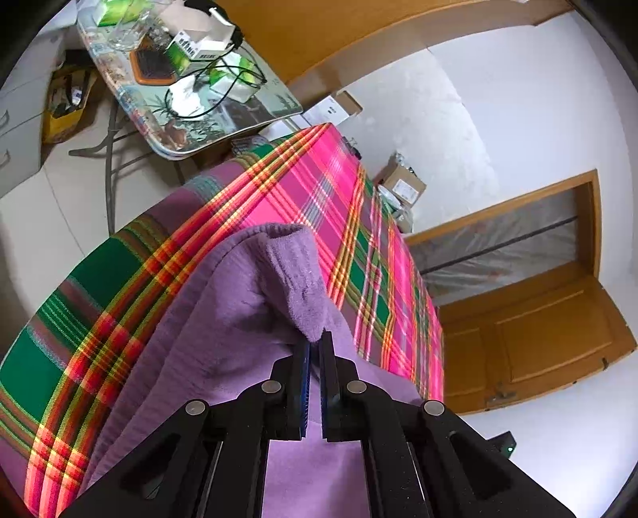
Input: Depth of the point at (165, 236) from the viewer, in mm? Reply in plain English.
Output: 131 millimetres or so.
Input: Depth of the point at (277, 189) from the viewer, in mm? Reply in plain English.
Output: 240 millimetres or so.
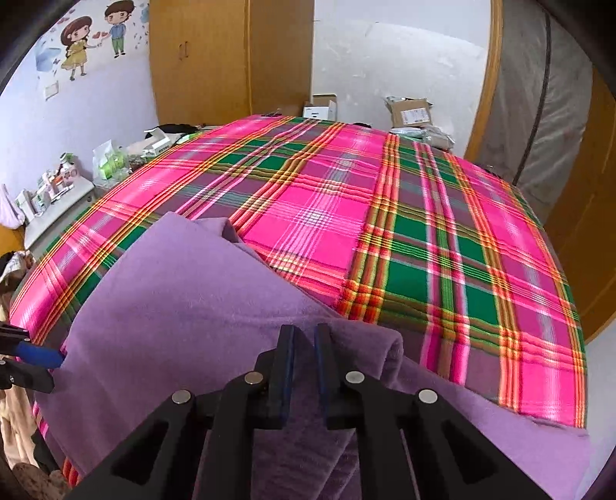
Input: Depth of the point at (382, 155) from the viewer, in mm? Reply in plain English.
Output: 363 millimetres or so.
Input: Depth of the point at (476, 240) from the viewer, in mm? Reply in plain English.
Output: 225 millimetres or so.
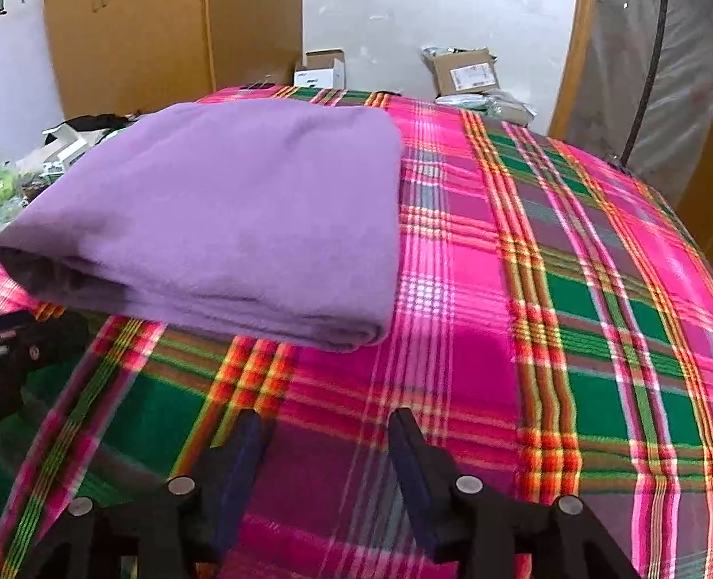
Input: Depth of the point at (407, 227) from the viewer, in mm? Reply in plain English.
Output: 219 millimetres or so.
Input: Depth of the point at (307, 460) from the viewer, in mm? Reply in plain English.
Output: 114 millimetres or so.
